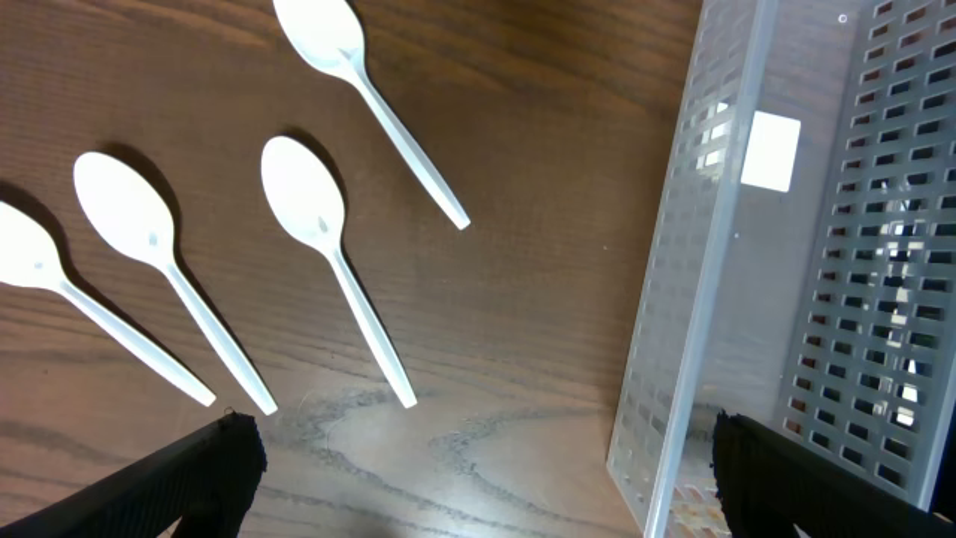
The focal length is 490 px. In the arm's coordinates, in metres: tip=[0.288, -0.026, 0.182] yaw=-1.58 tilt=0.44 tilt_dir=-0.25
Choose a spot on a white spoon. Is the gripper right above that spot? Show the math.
White spoon: at (32, 268)
Spot straight below the gripper: (443, 316)
Offset right in the picture ≈ -0.220 m
Offset up in the picture ≈ 0.027 m
Picture right, in the arm's axes = (cos(yaw), sin(yaw)) = (cos(-1.58), sin(-1.58)) = (-0.009, -1.000)
Picture up, in the arm's axes = (-sin(yaw), cos(yaw)) = (1.000, -0.009)
Move = offset right × picture right + offset up × picture up = -0.220 × (-0.009, -1.000) + 0.027 × (1.000, -0.009) = (0.029, 0.220) m
Goal = tip + move = (0.288, -0.026) + (0.029, 0.220) = (0.317, 0.194) m
Distance to move = √(0.029² + 0.220²) = 0.222 m
Lined up (within 0.02 m)? 0.222 ≥ 0.02, so no
